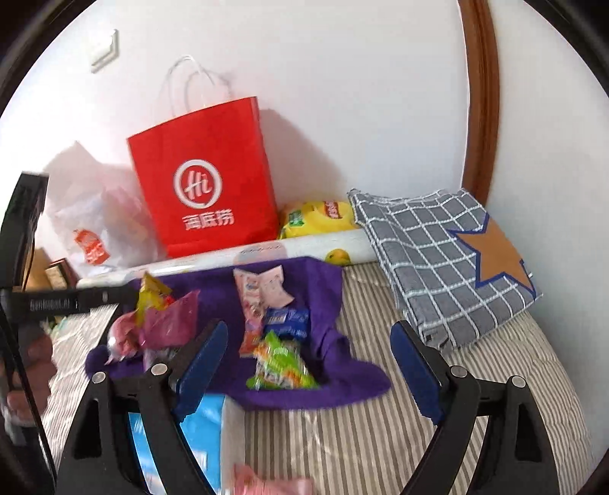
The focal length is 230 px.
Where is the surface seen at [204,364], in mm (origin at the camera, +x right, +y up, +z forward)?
(-41, -41, 79)

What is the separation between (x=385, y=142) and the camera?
0.41m

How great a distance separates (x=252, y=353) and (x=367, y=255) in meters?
0.22

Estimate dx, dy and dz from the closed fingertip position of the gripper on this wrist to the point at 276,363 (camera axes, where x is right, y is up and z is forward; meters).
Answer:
(-0.028, -0.052, 0.055)

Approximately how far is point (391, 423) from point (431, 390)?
16.0cm

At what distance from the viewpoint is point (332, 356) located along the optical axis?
0.683 ft

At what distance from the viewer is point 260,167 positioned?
0.32 metres

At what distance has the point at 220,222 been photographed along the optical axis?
36.9 centimetres

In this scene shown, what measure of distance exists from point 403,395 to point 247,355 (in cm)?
17.7

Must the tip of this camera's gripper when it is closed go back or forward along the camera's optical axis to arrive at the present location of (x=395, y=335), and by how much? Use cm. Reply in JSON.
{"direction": "back", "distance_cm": 2.7}

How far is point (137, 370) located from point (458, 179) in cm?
72.3

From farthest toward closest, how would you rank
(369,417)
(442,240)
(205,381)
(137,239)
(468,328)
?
(137,239), (442,240), (468,328), (369,417), (205,381)

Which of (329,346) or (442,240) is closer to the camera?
(329,346)

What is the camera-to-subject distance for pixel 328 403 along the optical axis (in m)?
0.19

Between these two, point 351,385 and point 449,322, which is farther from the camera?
point 449,322

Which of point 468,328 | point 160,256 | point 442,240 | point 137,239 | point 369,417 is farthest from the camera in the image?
point 160,256

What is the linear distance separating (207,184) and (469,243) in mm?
437

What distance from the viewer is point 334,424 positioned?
0.598 ft

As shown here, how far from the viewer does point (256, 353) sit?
0.20m

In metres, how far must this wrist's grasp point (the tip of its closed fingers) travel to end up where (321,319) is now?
0.12

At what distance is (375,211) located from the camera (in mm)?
343

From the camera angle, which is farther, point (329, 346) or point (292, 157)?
point (292, 157)

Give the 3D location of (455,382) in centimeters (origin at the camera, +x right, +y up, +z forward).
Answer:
(5.0, -4.2, 6.0)

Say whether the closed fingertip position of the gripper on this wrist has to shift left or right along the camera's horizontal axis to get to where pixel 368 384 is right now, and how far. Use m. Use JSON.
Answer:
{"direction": "right", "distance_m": 0.057}

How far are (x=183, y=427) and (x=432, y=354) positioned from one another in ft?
0.60

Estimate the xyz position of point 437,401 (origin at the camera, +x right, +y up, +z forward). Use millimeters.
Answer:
(42, -47, 58)

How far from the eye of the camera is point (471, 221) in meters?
0.35
